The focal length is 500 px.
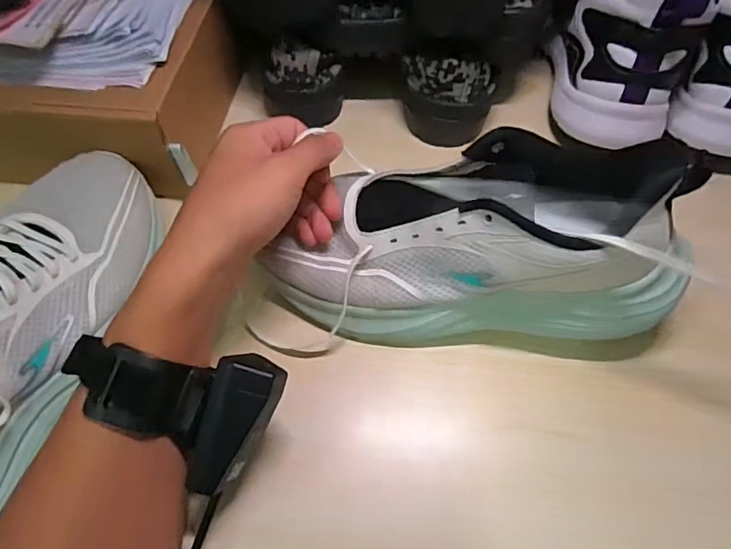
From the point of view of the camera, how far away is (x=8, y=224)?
1.033ft

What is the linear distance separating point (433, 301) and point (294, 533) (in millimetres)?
157

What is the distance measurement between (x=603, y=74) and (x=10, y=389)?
17.46 inches

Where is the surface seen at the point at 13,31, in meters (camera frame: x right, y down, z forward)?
(-0.240, -0.165, 0.343)

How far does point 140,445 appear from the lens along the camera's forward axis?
0.835ft

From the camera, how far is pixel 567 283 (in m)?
0.294

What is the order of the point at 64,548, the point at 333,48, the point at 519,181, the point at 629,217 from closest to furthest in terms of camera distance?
1. the point at 64,548
2. the point at 629,217
3. the point at 519,181
4. the point at 333,48

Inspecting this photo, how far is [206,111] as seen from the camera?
0.434 m

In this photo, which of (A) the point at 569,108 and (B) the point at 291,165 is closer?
(B) the point at 291,165

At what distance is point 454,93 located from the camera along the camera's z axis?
0.400m

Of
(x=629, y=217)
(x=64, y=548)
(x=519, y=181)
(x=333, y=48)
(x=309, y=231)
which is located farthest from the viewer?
(x=333, y=48)

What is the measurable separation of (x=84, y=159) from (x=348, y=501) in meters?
0.298

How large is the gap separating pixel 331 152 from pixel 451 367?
15.8 cm

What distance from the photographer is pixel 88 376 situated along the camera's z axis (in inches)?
9.79

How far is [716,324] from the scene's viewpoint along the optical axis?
0.357 meters

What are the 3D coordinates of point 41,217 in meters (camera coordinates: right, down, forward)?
(-0.213, -0.037, 0.331)

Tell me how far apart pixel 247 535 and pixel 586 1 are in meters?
0.434

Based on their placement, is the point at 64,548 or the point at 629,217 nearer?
the point at 64,548

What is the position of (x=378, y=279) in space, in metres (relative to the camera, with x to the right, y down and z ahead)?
(0.009, 0.003, 0.324)

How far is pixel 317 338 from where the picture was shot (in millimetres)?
346

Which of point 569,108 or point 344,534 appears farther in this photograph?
point 569,108

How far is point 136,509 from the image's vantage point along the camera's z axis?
25.2cm

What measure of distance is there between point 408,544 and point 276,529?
0.077 metres
